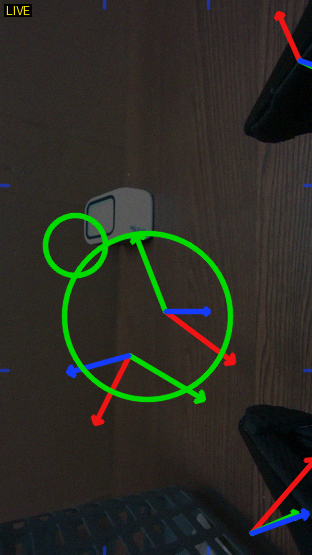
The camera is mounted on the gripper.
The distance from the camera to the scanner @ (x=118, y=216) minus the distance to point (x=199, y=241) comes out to 9.3 cm.
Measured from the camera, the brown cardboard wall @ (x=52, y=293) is 56.4 cm away.
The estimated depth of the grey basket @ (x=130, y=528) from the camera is 25.2 cm.
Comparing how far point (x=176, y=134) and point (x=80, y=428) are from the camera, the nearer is point (x=176, y=134).
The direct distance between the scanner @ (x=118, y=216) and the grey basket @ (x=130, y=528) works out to 39.7 cm.
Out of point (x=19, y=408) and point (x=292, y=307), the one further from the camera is point (x=19, y=408).
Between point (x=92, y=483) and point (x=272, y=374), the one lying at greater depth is point (x=92, y=483).
